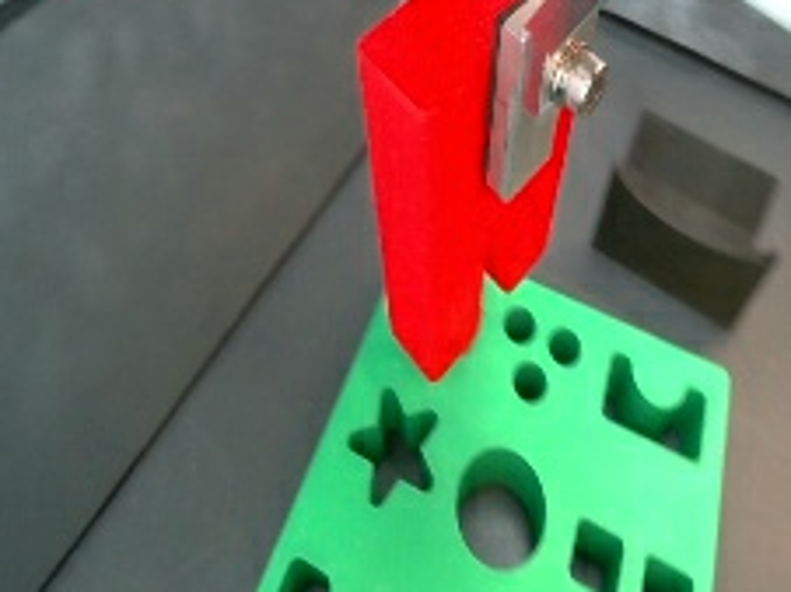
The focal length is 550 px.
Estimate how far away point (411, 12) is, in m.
0.133
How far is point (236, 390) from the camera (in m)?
0.404
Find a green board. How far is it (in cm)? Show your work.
Pixel: (593, 443)
Opposite edges: (306, 479), (719, 479)
Size in the image = 719 - 306 = 413 px
Actual size ≈ 24.6 cm
Distance = focal length * actual size / size in the image = 550 * 24.6 / 413 = 32.8 cm
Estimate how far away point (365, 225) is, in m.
0.474
